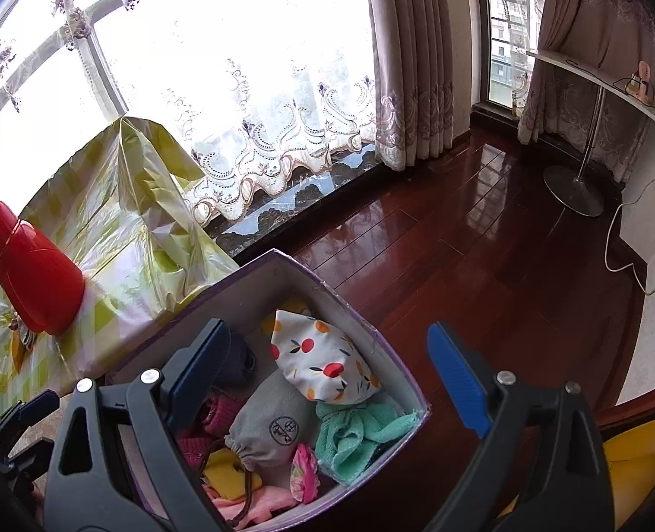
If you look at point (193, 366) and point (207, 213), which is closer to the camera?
point (193, 366)

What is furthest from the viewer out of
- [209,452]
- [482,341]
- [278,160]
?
[278,160]

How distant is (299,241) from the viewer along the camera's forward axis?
1.112m

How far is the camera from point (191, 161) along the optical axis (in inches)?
18.73

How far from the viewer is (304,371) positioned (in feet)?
0.778

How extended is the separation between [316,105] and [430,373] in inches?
39.99

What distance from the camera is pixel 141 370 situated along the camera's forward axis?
273mm

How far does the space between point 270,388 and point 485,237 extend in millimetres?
992

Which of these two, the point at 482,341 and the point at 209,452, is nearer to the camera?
the point at 209,452

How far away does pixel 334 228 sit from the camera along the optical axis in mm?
1115

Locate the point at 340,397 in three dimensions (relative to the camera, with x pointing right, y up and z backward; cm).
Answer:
(1.1, -11.7, -21.4)

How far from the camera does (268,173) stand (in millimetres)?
997

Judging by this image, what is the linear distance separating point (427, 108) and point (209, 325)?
1169 mm

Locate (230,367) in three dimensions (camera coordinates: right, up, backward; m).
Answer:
(-0.120, -0.127, -0.299)

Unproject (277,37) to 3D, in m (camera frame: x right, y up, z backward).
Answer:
(-0.166, 0.744, -0.619)

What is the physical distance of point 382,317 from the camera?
0.845 meters

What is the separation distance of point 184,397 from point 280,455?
232 millimetres

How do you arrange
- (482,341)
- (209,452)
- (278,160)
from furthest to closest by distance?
(278,160)
(482,341)
(209,452)

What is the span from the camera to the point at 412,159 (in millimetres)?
1107

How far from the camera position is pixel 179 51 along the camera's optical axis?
0.494m

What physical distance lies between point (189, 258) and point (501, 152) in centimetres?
167.7

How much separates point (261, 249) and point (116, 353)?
87.2 cm

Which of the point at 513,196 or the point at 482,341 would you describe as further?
the point at 513,196
